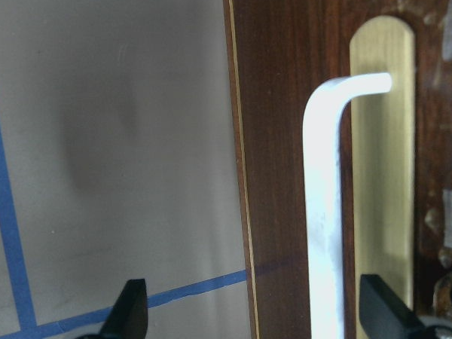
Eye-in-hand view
If I'm the end effector, what's the offset to the white handle from my fingertips, in centimeters? A rough figure will do.
right 2 cm, then up 8 cm, then back 3 cm
